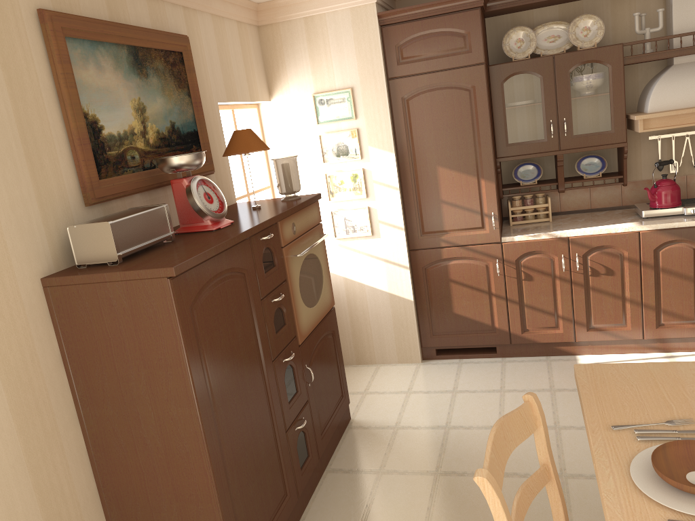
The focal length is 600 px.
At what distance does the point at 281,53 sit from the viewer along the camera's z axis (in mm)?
3890

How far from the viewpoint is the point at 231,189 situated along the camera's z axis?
335 cm

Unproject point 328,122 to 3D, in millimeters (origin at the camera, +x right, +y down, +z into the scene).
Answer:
(-126, -900, 3923)

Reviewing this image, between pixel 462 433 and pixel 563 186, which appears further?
pixel 563 186

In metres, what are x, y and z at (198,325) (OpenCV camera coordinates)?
(-0.50, 0.22, 2.01)

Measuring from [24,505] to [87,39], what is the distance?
5.39ft

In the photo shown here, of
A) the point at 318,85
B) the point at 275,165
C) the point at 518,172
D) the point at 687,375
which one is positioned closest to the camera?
the point at 687,375

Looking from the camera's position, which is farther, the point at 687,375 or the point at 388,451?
the point at 388,451

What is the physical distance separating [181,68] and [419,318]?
7.33 ft

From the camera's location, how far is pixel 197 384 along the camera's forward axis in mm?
1966

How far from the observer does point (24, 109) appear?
1981mm

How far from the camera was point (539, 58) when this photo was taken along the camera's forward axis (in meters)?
3.81

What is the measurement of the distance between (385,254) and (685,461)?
106 inches

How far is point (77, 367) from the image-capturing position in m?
2.04

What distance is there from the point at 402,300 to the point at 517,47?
1.83 metres

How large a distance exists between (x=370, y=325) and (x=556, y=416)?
1.43 m

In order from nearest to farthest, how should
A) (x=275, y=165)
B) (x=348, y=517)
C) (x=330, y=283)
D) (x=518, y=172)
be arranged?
(x=348, y=517) → (x=275, y=165) → (x=330, y=283) → (x=518, y=172)

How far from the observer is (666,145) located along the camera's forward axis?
4.02 meters

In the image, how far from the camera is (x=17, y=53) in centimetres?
197

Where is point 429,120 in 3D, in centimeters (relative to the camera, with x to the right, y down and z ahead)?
(52, -88, 379)

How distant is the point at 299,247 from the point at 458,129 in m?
1.46

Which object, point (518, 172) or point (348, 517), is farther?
point (518, 172)

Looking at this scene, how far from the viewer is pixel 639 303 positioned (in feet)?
12.3
